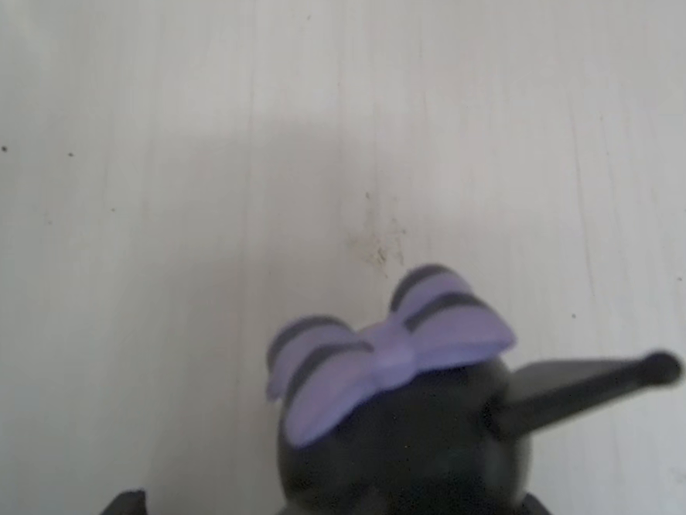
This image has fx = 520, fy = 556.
Please tell me whether the lilac bow at x=391, y=355 or the spot at x=170, y=115 is farther from the camera. spot at x=170, y=115
Please tell me whether the spot at x=455, y=52 or the spot at x=515, y=467 is farther from the camera. spot at x=455, y=52
Is the spot at x=317, y=35 out past 290 mm from the camera? (Y/N) N
How far does the spot at x=319, y=194 lie from the point of view of this shot? Give it in millimeters. Roughly is fine. Leave out the unit. 119
From this vantage point, how far off is the spot at x=129, y=114? Give it in millimeters. Roughly is fine. Leave out the unit. 119
